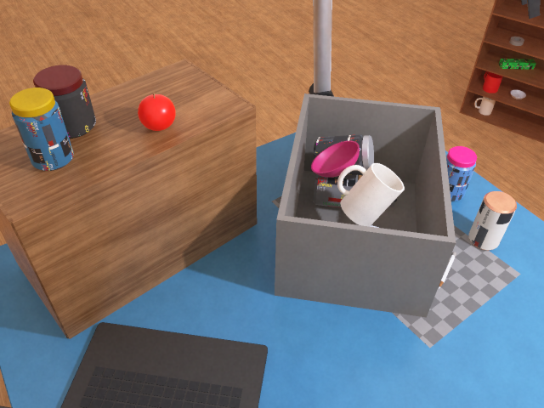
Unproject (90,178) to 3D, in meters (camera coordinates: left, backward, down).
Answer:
(0.286, -0.820, -0.039)

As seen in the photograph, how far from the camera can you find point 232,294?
1.05 metres

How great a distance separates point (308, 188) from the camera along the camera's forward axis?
1.27 m

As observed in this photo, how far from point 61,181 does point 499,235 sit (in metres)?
0.86

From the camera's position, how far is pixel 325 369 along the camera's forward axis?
0.93m

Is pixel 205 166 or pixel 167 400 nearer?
pixel 167 400

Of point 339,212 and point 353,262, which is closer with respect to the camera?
point 353,262

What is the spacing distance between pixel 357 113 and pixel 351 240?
38.8cm

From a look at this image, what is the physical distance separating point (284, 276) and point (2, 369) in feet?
1.74

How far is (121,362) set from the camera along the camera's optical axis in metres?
0.93

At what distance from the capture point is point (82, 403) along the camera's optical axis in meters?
0.87

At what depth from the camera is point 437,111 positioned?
3.708 feet

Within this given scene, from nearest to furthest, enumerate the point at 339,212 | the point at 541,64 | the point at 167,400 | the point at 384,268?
the point at 167,400 → the point at 384,268 → the point at 339,212 → the point at 541,64

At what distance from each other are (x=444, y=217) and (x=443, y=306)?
21.8cm

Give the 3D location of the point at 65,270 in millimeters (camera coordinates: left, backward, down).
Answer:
(345, -868, 111)

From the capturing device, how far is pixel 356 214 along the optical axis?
3.310ft

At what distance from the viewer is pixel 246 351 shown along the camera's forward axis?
944 mm
